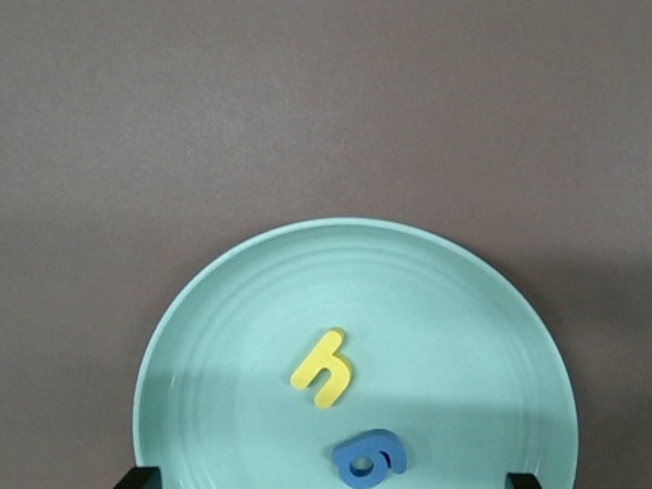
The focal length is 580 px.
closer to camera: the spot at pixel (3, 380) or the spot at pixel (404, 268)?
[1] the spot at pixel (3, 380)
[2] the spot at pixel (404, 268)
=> 2
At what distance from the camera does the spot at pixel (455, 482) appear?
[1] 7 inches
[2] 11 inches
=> 2
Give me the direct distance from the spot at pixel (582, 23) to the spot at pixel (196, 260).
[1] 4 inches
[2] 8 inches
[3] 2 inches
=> 2
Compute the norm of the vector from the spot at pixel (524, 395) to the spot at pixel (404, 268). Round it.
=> 3 inches
